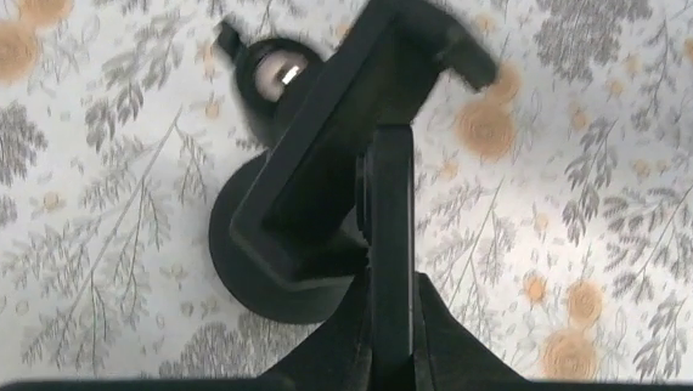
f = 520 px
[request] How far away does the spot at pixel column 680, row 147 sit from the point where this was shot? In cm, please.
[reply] approx. 39.2cm
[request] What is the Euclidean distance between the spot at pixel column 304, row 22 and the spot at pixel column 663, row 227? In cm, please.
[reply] approx. 30.6cm
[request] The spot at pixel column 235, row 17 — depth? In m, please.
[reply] approx. 0.372m
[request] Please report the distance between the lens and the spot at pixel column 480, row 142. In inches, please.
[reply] approx. 14.6in
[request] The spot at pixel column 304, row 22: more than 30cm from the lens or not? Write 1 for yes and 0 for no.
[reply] 1
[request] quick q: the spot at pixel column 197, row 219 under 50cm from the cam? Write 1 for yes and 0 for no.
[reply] 1
